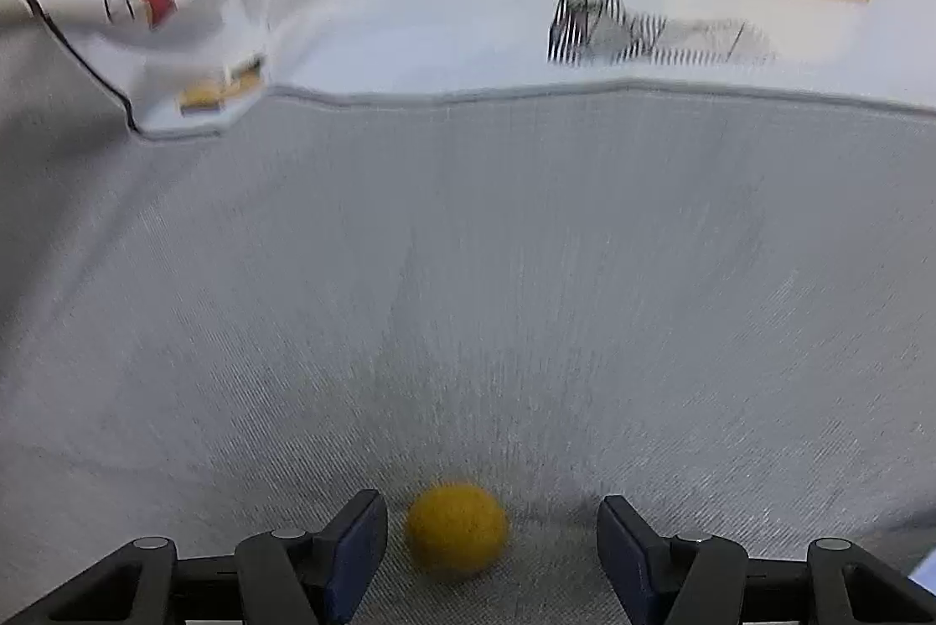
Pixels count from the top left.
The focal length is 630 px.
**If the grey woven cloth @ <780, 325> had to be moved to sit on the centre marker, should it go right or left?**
left

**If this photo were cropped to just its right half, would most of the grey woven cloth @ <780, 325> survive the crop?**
yes

